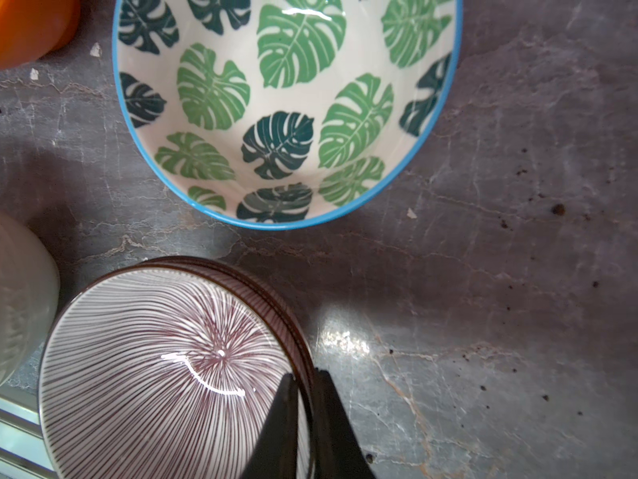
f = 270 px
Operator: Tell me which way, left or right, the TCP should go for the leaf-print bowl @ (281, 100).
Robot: Left, I think.
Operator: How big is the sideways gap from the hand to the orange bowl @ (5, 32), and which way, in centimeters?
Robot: It's 13.9 centimeters left.
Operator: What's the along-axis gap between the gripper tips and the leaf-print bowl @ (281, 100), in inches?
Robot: That'd be 3.5 inches.
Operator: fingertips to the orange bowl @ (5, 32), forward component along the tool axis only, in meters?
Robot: Around 0.086 meters to go.
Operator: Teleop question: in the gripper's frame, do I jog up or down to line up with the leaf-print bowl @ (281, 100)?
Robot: Move the gripper up.
